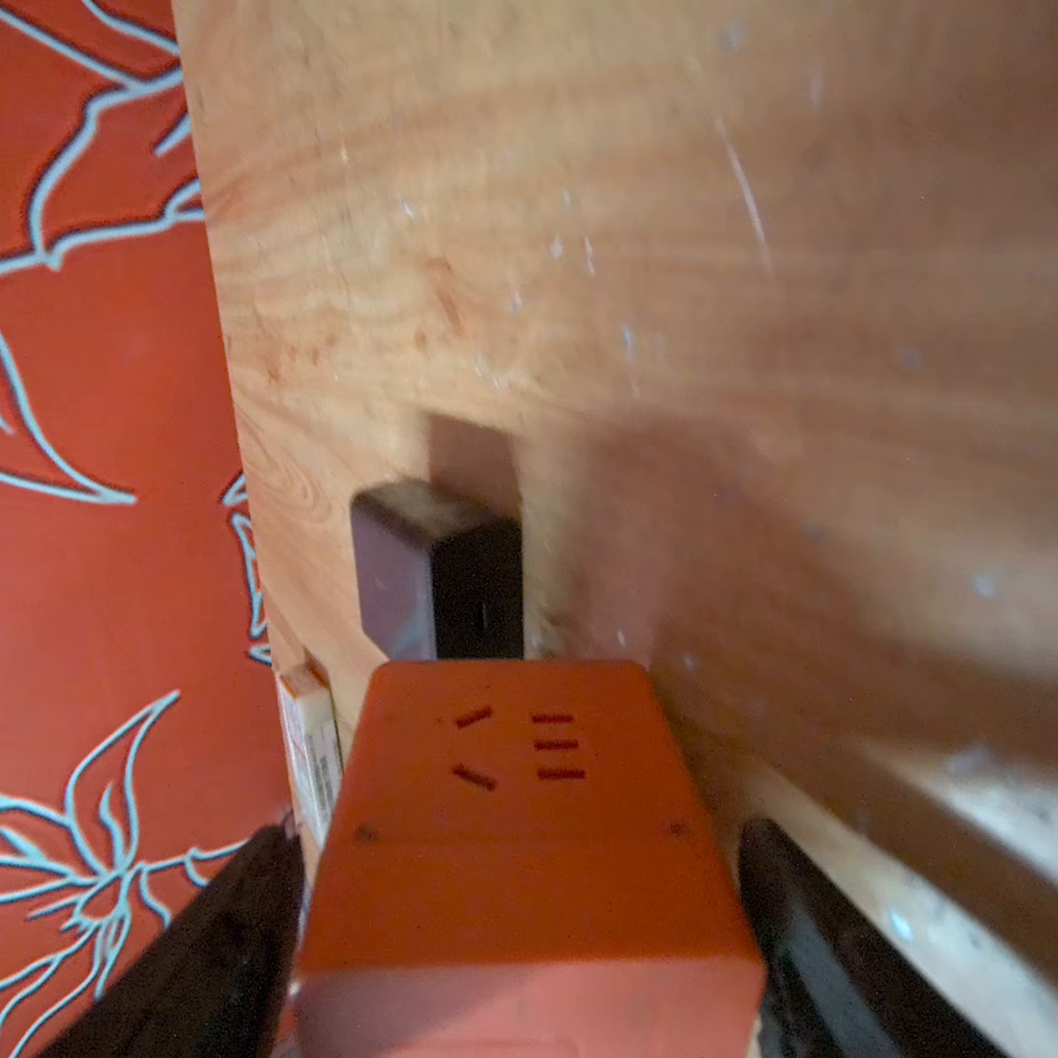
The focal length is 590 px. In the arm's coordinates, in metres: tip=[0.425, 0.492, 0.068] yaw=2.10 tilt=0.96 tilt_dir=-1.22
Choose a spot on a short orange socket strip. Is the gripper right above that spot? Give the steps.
Short orange socket strip: pixel (529, 916)
Going straight down, the gripper lands at: (697, 748)
Error right in the image: about 0.018 m, ignoring height (the point only appears left of the landing spot because of the viewpoint)
Error up in the image: about 0.013 m, ignoring height (the point only appears below the landing spot because of the viewpoint)
Image right, in the arm's axes = (cos(yaw), sin(yaw)) = (cos(2.10), sin(2.10)) = (-0.505, 0.863)
Image up, in the arm's axes = (-sin(yaw), cos(yaw)) = (-0.863, -0.505)
Move = error right * image right + error up * image up = 0.018 * (-0.505, 0.863) + 0.013 * (-0.863, -0.505) = (-0.020, 0.009) m
Goal = tip + move = (0.425, 0.492) + (-0.020, 0.009) = (0.405, 0.501) m
Length of the move = sqrt((-0.020)^2 + 0.009^2) = 0.022 m
Lined up (within 0.02 m)? 0.022 >= 0.02, so no
